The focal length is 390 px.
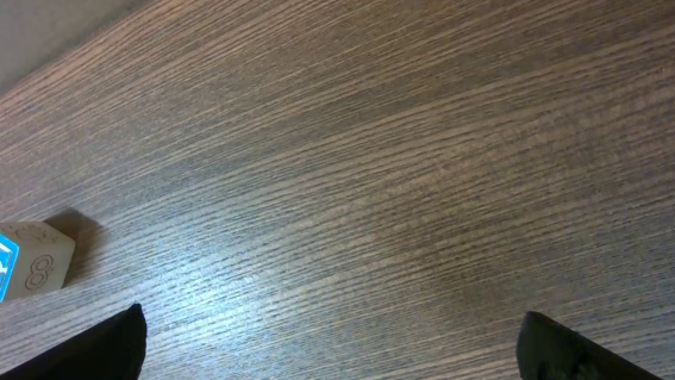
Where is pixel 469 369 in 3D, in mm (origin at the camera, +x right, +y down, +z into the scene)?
(51, 70, 150)

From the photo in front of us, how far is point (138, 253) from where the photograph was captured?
7.54 inches

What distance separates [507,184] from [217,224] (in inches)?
5.03

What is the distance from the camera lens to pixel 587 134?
0.144 m

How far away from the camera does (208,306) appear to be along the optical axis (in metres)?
0.180

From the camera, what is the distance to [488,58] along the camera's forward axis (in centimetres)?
15.4

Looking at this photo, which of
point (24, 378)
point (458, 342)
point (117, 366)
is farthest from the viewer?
point (458, 342)

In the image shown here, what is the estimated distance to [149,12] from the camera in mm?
197

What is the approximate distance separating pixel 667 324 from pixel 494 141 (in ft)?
0.283

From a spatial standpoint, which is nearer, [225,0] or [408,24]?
[408,24]

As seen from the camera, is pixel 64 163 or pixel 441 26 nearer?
pixel 441 26

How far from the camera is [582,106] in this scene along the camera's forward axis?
145mm

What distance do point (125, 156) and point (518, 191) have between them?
0.609 feet

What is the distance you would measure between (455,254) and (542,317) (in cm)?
6.7

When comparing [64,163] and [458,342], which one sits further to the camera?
[64,163]

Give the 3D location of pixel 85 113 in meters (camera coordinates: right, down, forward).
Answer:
(-0.136, -0.041, 0.204)

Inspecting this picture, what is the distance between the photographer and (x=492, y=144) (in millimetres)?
152

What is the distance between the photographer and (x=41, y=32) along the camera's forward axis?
0.200 m

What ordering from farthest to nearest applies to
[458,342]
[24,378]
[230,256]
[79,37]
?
[79,37]
[230,256]
[458,342]
[24,378]

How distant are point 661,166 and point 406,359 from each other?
118 mm

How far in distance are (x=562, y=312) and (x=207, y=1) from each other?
0.679 feet

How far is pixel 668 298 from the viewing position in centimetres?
13.5

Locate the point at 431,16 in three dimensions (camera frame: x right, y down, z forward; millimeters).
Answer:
(39, -73, 161)
